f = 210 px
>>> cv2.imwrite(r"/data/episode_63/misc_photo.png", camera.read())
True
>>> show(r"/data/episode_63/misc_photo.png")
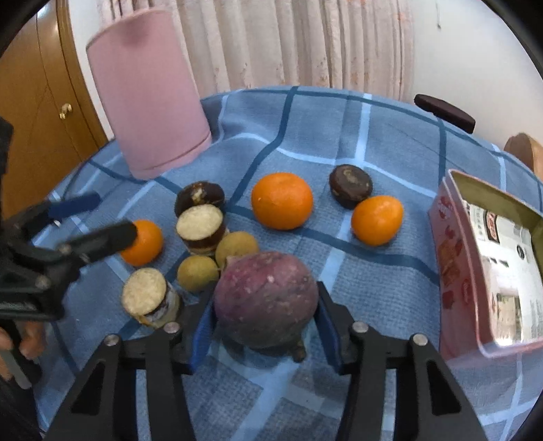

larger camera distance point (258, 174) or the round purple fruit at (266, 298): Point (258, 174).
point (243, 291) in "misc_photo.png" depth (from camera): 8.4 cm.
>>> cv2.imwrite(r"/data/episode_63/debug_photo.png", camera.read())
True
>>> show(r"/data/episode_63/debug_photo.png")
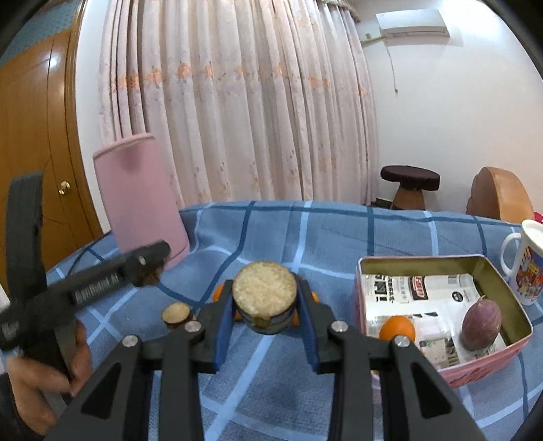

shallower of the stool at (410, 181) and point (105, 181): Point (105, 181).
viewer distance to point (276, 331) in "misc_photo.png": 8.2 cm.
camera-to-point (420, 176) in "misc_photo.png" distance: 19.0 cm.
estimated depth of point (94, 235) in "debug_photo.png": 81.3 cm.
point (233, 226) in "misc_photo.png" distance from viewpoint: 17.1 cm.
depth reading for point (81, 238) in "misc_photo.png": 7.7 cm.
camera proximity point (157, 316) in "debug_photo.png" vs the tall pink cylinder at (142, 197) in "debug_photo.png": Point (157, 316) in "debug_photo.png".
